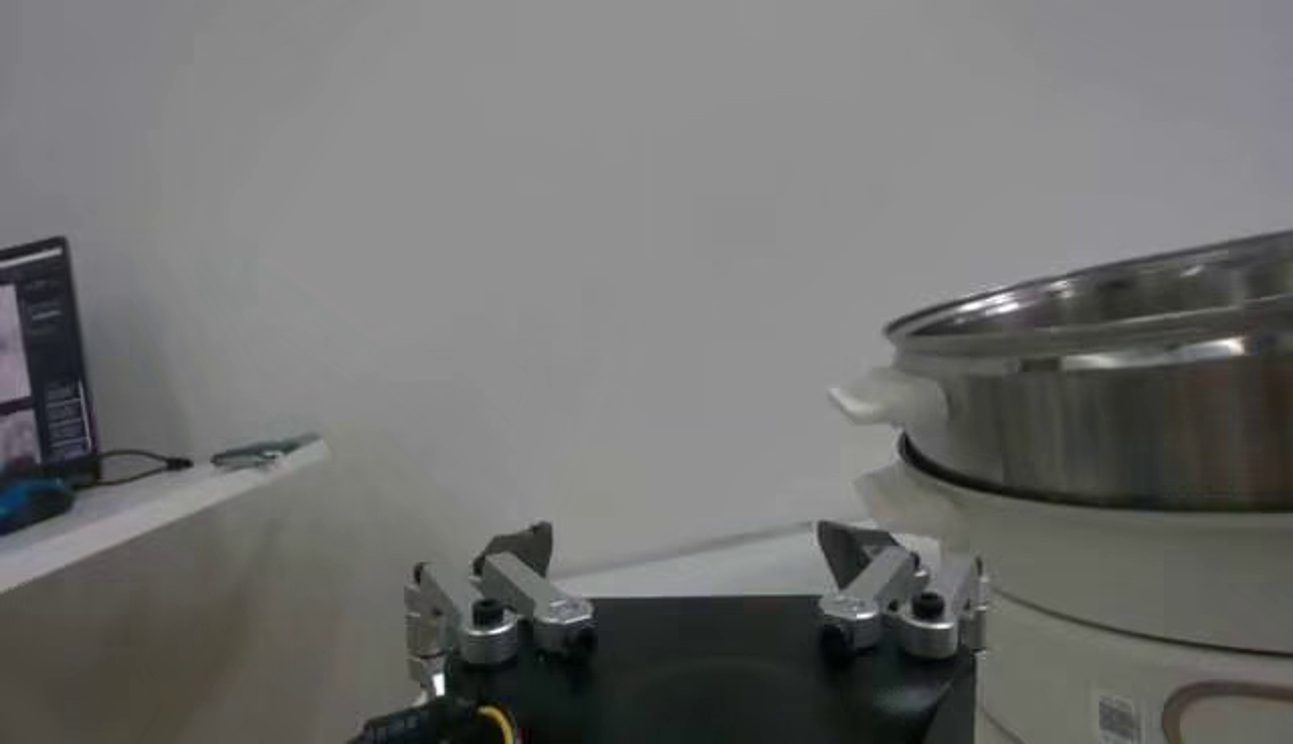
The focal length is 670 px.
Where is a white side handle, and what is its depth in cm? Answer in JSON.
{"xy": [891, 397], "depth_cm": 33.2}
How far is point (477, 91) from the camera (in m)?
0.684
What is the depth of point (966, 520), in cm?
32.5
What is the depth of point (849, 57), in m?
0.645
